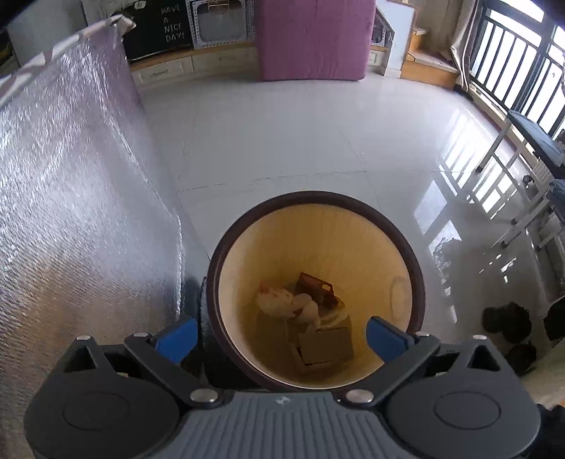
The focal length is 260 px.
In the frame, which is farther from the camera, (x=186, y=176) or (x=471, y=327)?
(x=186, y=176)

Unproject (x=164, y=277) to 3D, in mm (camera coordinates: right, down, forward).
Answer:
(-188, 41, 391)

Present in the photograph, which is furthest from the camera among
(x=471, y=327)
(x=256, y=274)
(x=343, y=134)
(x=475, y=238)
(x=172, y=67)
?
(x=172, y=67)

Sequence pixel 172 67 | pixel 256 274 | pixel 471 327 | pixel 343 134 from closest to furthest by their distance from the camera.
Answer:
pixel 256 274 → pixel 471 327 → pixel 343 134 → pixel 172 67

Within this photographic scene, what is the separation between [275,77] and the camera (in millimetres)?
1409

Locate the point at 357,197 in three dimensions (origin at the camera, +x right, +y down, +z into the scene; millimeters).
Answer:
(292, -209, 976)

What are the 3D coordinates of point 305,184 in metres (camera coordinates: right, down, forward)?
(0.091, -0.264, 1.002)

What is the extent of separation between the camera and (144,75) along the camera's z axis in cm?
136.9

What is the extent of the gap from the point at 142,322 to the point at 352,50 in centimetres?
178.8

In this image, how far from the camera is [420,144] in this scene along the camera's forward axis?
1.174m

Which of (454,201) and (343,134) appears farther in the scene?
(343,134)

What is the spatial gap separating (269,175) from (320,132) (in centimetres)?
38.7

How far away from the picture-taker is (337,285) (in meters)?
0.470

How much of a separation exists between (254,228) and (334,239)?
0.126 metres

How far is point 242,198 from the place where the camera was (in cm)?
96.2

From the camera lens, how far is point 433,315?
2.465 feet

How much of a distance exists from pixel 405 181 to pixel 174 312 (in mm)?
1031

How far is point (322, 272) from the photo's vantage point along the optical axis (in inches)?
18.33

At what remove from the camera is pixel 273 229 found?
36.3cm

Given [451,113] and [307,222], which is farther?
[451,113]

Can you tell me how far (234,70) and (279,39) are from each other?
46.1 centimetres

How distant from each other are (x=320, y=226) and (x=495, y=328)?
841 mm

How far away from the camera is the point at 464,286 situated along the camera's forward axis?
2.623ft
